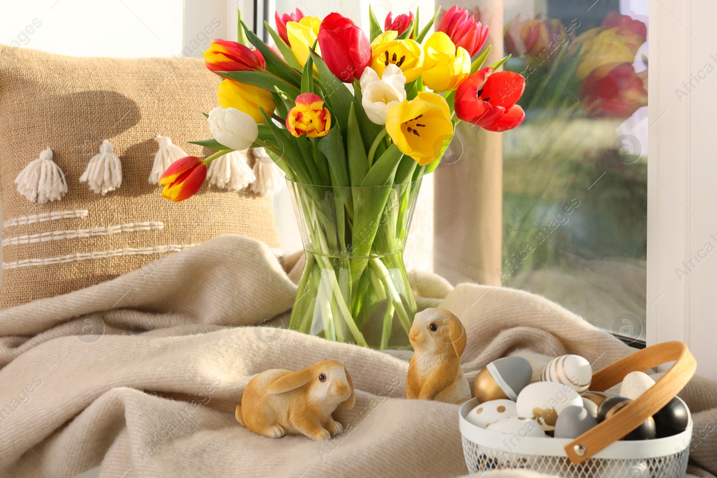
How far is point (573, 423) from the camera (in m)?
1.665
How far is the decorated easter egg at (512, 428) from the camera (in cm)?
168.4
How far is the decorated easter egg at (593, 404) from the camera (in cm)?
171.0
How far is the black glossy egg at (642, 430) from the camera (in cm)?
166.1
